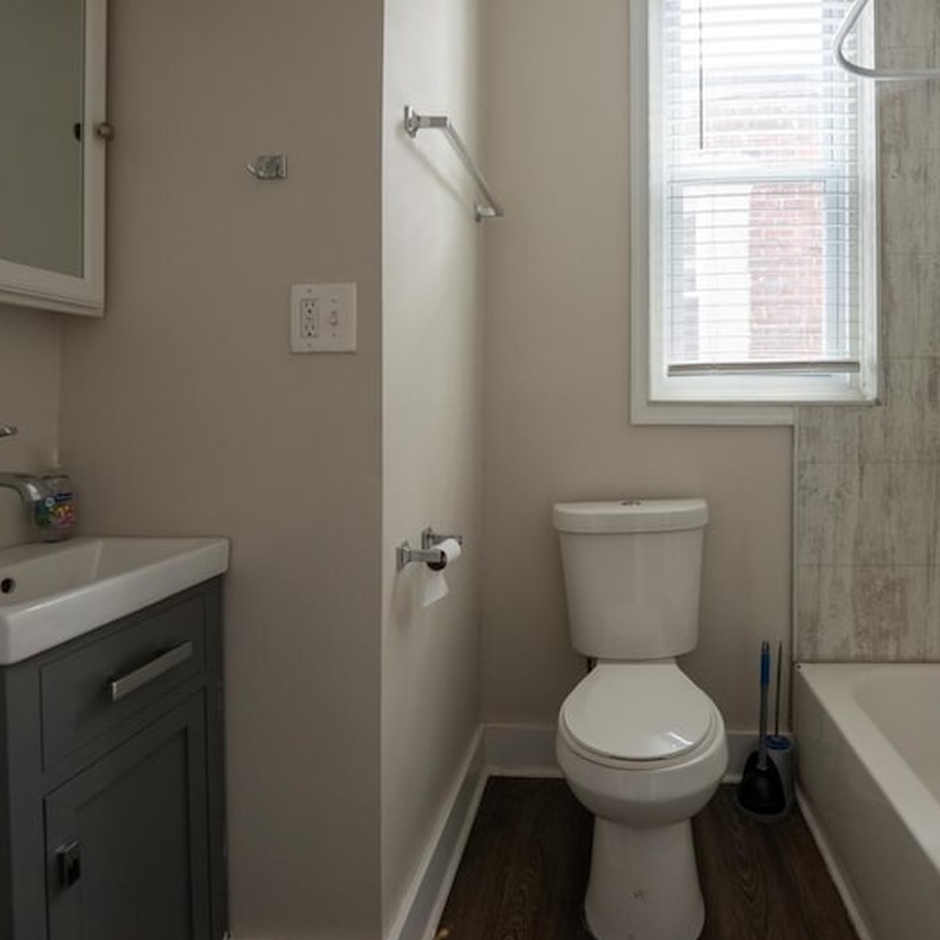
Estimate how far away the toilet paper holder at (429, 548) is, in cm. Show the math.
Endpoints: (397, 550), (461, 549)
Actual size ≈ 11.8 cm
Apparent size = sqrt((461 - 397)^2 + (550 - 549)^2) = 64 px
Focal length ≈ 850 px
Depth = focal length * actual size / apparent size = 850 * 11.8 / 64 = 156.7 cm
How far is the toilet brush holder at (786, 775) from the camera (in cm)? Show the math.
Endpoints: (779, 734), (788, 810)
Actual size ≈ 19.6 cm
Apparent size = sqrt((788 - 779)^2 + (810 - 734)^2) = 77 px
Depth = focal length * actual size / apparent size = 850 * 19.6 / 77 = 216.4 cm
